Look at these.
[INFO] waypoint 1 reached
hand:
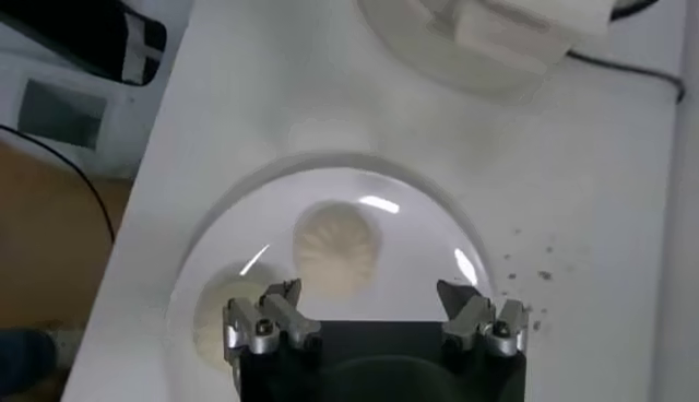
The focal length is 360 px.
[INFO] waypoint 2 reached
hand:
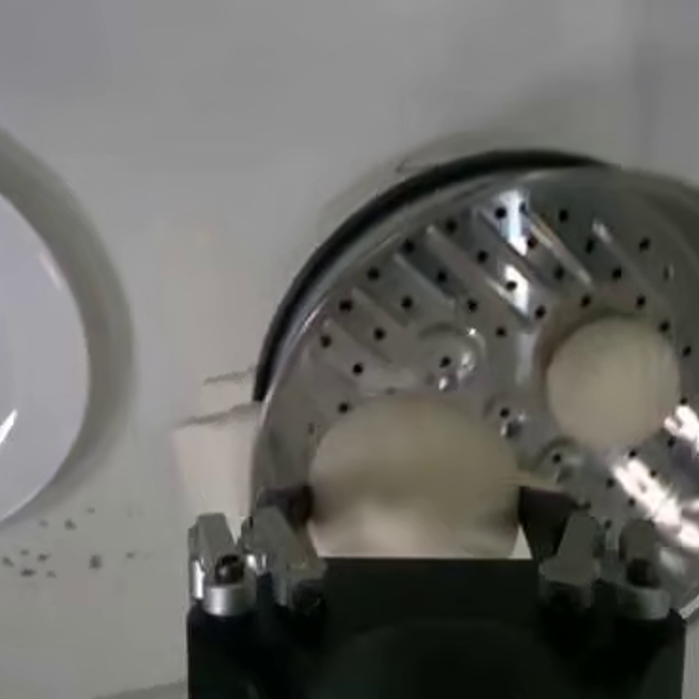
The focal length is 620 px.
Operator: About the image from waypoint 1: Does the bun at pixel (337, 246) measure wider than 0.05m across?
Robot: Yes.
